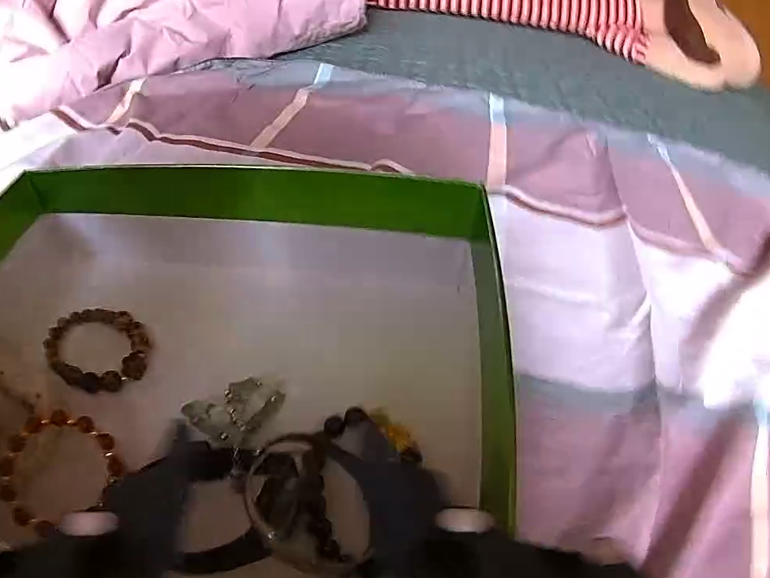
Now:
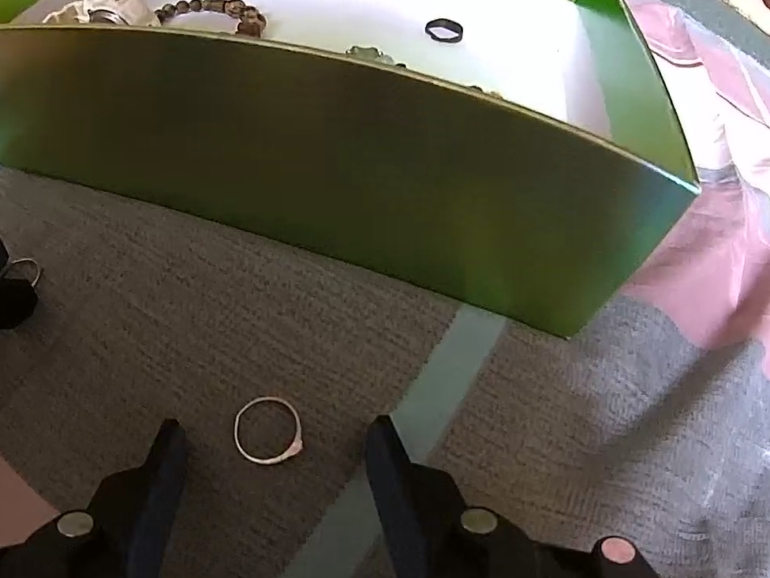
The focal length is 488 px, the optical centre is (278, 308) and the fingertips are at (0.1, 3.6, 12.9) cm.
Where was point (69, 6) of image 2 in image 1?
out of view
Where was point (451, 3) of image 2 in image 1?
[339, 272]
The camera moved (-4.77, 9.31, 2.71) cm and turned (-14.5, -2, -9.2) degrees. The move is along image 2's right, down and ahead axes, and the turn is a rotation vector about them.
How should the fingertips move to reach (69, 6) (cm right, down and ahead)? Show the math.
Same point in image 1: out of view, so can't triangulate
Estimated depth ≈ 17.9 cm
Right of the camera ≈ -9.7 cm
Down from the camera ≈ -14.0 cm
Offset = (right, down, depth) - fingertips = (-9.7, -14.0, 17.9) - (0.1, 3.6, 12.9) = (-9.8, -17.6, 5.0) cm
Would closing now pinch that exact spot? no
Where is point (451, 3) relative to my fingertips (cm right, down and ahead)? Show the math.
Same point in image 1: (339, 272)
Lens distortion: too large to triangulate
Estimated depth ≈ 22.4 cm
Right of the camera ≈ 9.8 cm
Down from the camera ≈ -17.3 cm
Offset = (right, down, depth) - fingertips = (9.8, -17.3, 22.4) - (0.1, 3.6, 12.9) = (9.7, -20.9, 9.5) cm
Would closing now pinch that exact spot? no
